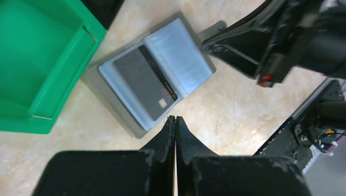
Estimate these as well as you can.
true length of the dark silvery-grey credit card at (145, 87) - 3.3 in.
